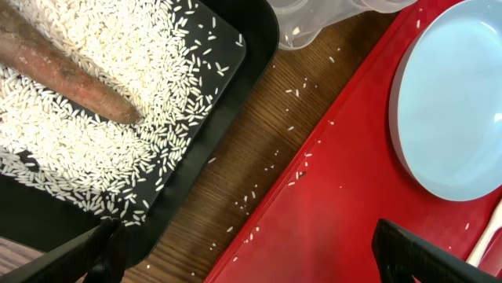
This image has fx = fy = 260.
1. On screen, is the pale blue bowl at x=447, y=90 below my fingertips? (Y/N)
N
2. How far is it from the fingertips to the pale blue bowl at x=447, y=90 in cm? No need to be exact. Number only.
26
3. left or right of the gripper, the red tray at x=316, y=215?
right
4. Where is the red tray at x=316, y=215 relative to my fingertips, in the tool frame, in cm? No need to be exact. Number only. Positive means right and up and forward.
[6, -9, 10]
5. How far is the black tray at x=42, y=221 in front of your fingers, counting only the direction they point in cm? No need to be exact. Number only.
5
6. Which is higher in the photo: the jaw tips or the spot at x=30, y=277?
the jaw tips
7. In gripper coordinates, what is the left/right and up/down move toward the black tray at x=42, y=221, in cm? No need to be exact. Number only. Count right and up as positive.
[-13, -4]
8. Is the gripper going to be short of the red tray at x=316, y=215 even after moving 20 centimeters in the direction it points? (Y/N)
N
